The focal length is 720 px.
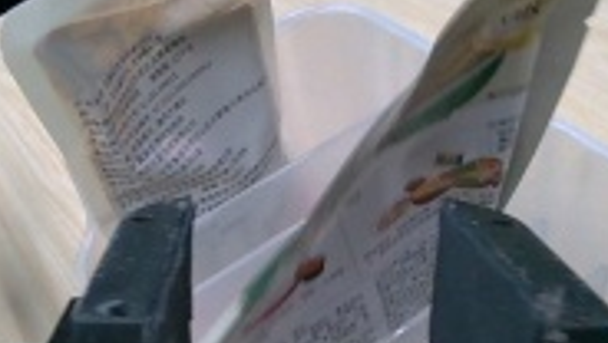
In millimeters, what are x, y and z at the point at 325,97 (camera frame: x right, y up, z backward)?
(8, 31, -303)

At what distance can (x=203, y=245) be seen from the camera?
0.253 m

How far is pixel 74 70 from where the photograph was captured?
7.65 inches

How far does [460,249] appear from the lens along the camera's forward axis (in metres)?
0.093

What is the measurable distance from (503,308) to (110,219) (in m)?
0.176

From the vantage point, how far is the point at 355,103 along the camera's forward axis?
0.978 feet

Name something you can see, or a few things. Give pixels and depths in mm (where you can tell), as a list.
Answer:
- green-and-white packet (421, 202)
- spouted pouch (163, 93): 223 mm

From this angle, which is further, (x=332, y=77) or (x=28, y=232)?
(x=28, y=232)

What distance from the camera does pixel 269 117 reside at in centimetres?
26.1

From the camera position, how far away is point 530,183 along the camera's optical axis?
0.778 feet

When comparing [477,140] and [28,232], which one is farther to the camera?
[28,232]

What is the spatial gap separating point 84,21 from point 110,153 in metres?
0.043

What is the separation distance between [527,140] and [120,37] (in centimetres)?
11.3

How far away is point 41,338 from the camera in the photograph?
303 millimetres

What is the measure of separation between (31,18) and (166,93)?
0.053 meters

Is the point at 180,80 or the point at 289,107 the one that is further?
the point at 289,107

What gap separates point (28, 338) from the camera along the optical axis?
12.00 inches

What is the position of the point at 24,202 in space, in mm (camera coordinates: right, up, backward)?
(-146, -16, -365)
